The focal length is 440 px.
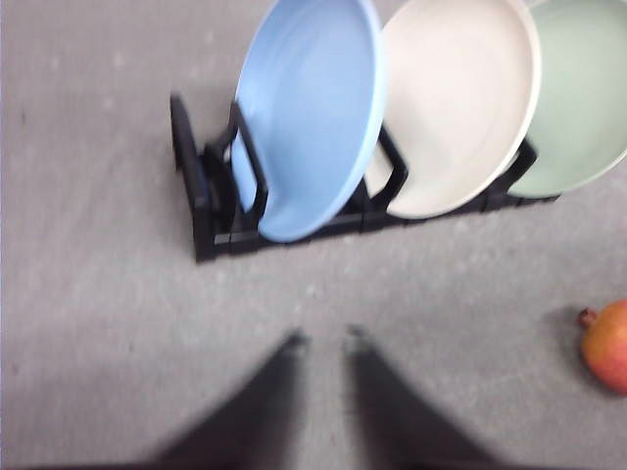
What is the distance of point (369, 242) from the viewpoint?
43.1 cm

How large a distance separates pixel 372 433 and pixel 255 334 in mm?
279

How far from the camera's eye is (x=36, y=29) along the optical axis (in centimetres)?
51.5

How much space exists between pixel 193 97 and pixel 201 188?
0.220m

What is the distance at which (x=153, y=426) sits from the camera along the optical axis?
30.0 centimetres

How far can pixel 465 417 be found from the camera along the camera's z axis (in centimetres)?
34.6

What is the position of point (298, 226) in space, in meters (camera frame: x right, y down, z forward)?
(-0.022, -0.006, 0.347)

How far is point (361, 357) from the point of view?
4.17 inches

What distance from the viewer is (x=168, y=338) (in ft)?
1.105

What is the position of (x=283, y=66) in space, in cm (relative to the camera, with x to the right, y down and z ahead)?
(-3.9, -15.3, 40.5)

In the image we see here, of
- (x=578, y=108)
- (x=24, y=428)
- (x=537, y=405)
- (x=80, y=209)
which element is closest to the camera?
(x=24, y=428)

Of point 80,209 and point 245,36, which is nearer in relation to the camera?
point 80,209

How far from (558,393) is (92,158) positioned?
465 mm

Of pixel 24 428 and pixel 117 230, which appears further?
pixel 117 230

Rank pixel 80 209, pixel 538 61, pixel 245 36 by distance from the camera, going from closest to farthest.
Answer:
pixel 538 61 → pixel 80 209 → pixel 245 36

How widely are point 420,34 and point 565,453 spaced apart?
0.381 metres

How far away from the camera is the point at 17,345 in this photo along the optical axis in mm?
312

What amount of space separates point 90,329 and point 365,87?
0.265 metres

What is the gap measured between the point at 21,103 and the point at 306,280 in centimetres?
33.8

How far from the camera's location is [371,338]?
370 mm

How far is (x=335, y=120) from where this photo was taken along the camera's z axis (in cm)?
34.5

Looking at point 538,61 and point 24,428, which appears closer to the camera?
point 24,428

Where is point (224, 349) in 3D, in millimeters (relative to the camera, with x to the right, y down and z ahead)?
(-78, 88, 341)
